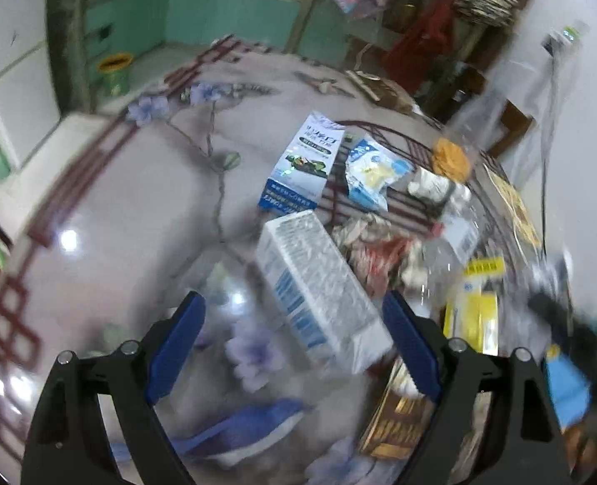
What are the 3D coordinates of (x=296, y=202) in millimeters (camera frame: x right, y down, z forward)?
(-2, -33, 214)

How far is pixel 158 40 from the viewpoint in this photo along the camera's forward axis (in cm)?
165.6

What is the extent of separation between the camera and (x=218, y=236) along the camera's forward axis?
206 mm

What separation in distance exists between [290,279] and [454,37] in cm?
105.4

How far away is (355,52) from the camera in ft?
2.740

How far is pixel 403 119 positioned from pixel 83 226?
566mm

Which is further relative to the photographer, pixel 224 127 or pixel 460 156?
pixel 460 156

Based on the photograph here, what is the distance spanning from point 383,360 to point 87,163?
347mm

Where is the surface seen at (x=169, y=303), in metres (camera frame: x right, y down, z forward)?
(-0.094, 0.046, 0.167)

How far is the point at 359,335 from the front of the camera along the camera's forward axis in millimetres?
143

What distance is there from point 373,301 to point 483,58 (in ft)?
3.677

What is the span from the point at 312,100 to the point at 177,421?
447 millimetres

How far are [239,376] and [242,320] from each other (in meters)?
0.042

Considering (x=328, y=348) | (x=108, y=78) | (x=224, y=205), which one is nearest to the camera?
(x=328, y=348)

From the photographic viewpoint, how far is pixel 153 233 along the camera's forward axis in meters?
0.187

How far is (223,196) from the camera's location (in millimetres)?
228

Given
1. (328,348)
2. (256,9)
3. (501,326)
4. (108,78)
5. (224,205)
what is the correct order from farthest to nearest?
1. (256,9)
2. (108,78)
3. (501,326)
4. (224,205)
5. (328,348)

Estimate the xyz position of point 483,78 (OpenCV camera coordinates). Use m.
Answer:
(0.713, -0.604, 0.632)

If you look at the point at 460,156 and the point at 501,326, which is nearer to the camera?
the point at 501,326

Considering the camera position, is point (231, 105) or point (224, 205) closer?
point (224, 205)

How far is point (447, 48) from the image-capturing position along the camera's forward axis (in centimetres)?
59.0

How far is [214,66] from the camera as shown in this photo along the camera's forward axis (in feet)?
1.157

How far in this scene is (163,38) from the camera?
1713 millimetres
